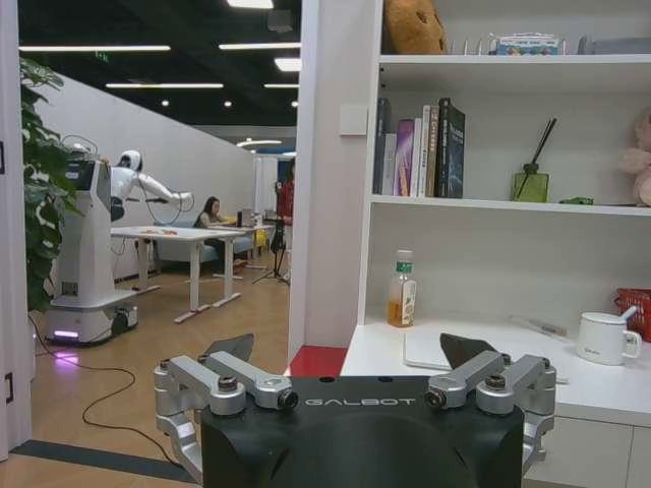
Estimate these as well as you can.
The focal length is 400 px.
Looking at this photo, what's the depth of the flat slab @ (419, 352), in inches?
33.4 in
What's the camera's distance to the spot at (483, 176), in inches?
46.9 in
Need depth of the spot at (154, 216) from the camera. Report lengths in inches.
199.4 in
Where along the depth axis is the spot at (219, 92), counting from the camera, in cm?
714.0 cm
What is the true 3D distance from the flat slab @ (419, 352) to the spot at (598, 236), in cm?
71.8 cm
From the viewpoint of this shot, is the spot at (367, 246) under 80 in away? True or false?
true
